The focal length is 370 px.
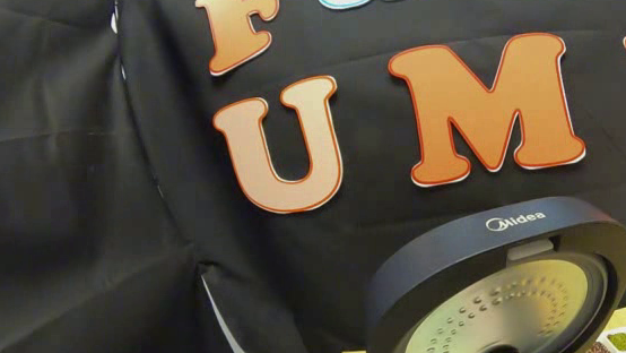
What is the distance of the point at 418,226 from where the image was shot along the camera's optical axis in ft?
2.398

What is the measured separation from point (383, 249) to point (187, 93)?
2.356 ft

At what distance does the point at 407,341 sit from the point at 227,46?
90.1 centimetres

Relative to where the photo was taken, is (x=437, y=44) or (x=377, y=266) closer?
(x=437, y=44)

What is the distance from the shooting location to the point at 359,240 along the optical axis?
0.799 meters

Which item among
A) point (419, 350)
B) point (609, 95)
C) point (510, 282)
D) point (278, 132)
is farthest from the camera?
point (278, 132)

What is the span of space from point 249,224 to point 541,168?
741 mm

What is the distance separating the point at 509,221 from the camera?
0.620ft

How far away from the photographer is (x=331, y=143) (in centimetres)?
79.2

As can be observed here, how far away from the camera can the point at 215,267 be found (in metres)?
0.983

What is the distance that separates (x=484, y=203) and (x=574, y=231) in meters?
0.531

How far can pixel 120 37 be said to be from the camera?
38.89 inches

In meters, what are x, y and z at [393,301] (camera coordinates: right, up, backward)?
(0.044, -0.081, -0.190)

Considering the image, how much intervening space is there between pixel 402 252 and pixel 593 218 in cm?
12.7

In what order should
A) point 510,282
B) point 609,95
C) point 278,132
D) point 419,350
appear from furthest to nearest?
point 278,132
point 609,95
point 419,350
point 510,282

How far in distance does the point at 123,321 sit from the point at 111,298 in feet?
0.215

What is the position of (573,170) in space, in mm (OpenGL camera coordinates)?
(522, 28, -593)

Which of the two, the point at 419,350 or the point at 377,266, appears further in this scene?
the point at 377,266

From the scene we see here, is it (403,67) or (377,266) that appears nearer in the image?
(403,67)

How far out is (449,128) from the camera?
683 millimetres

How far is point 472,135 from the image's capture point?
0.662 m

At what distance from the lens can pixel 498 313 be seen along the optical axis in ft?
0.717

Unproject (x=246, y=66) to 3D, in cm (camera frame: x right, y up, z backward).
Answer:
(-17.8, 31.7, -87.4)
